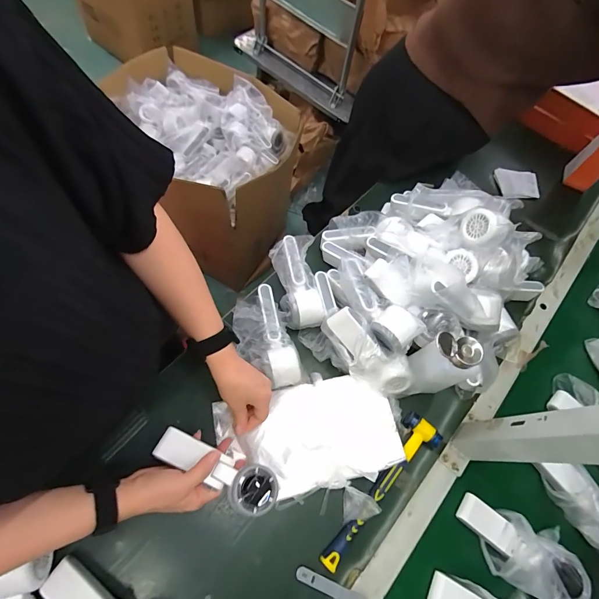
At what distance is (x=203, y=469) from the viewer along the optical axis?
0.43 metres

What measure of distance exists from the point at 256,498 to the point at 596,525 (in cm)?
51.0

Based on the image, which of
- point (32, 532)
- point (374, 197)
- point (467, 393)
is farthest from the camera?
point (374, 197)

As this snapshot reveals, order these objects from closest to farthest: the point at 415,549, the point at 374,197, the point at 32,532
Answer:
the point at 32,532 < the point at 415,549 < the point at 374,197

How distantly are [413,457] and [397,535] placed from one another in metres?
0.11

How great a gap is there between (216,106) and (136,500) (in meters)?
1.08

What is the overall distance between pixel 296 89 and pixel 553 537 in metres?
1.88

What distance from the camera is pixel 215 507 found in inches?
19.32

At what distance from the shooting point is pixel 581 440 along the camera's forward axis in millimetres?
348

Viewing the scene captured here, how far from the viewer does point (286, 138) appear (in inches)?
43.01

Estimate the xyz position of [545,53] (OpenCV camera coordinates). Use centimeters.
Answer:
(39.7, -39.7, 55.8)

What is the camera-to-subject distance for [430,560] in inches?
19.85

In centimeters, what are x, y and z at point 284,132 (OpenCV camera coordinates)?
(-4.6, -52.1, 108.3)

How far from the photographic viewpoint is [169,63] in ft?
3.74

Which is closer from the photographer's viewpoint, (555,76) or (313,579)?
(313,579)

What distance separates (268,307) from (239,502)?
0.28 metres

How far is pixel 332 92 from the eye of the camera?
1.64m

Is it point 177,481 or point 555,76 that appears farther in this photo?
point 555,76

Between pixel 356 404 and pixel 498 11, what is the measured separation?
25.24 inches

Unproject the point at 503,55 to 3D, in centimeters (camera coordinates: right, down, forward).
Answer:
(33.9, -40.5, 57.4)

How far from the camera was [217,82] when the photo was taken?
1142 mm

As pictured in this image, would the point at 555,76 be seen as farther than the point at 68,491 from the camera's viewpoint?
Yes

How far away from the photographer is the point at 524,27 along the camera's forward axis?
537 mm
